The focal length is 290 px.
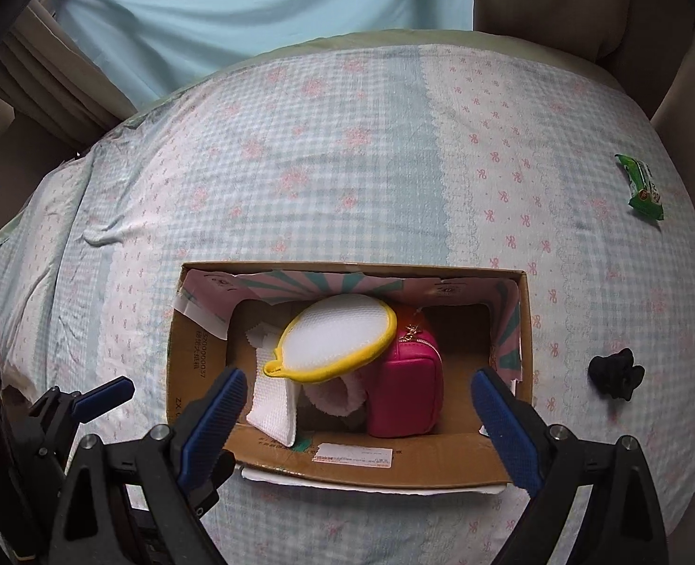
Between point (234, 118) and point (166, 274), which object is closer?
point (166, 274)

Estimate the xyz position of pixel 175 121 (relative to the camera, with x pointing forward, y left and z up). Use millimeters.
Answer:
(515, 408, 381)

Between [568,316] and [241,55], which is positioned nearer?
[568,316]

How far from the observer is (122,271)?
1.401ft

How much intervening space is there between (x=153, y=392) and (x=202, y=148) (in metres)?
0.434

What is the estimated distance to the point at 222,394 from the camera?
0.308ft

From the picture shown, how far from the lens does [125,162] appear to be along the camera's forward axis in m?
0.536

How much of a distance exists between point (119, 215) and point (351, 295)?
57.1cm

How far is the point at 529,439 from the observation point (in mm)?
65

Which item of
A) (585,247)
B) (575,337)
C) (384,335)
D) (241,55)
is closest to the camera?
(384,335)

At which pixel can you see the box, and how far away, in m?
(450, 469), 0.183 m

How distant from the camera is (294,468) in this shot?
0.193 meters

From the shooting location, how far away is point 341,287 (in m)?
0.266

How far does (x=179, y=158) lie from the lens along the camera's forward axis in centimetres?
46.8

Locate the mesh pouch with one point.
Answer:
(337,337)

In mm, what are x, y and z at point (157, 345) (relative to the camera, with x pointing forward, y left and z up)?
(364, 292, -92)

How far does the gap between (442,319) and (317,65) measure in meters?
0.515

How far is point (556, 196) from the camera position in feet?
0.970

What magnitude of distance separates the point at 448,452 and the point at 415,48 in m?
0.637
